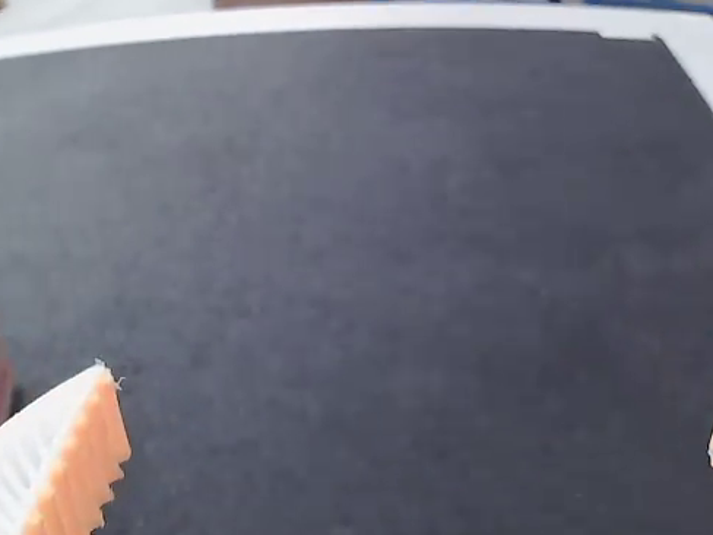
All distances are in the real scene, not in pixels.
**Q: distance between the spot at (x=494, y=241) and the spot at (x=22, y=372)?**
0.30m.

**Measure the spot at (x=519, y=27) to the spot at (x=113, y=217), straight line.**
0.58m.

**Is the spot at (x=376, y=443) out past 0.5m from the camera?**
No.

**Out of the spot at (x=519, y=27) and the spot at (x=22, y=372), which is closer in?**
The spot at (x=22, y=372).

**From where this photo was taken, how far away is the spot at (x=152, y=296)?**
0.48m.

